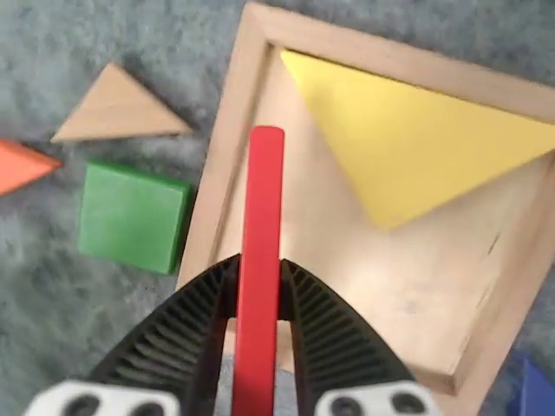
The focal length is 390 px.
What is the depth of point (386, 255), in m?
0.152
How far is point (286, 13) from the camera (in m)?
0.130
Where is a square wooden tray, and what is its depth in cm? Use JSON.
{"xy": [226, 147], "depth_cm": 14.3}
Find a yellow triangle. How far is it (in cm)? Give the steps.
Position in the image: (408, 144)
Endpoints: (382, 226), (421, 88)
Span in the image = √((421 - 382)² + (226 - 88)²) = 143 px
Actual span ≈ 4.8 cm
Distance from the camera = focal length · actual span / span in the image = 390 · 4.8 / 143 = 13.1 cm
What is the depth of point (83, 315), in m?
0.175
